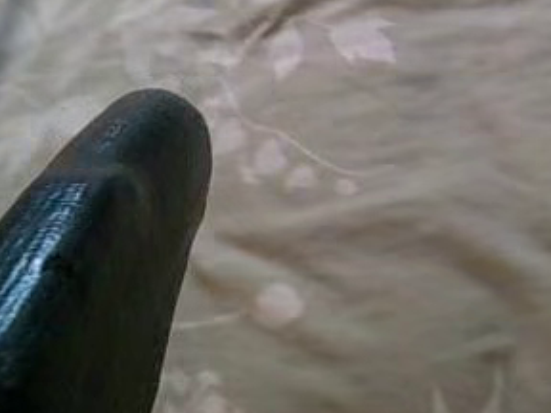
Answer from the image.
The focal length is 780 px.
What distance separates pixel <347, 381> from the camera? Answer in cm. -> Around 31.9 cm
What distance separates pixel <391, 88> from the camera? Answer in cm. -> Around 37.1 cm
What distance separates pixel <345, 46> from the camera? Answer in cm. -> Around 39.1 cm
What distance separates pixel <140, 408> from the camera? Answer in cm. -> Around 8.5 cm
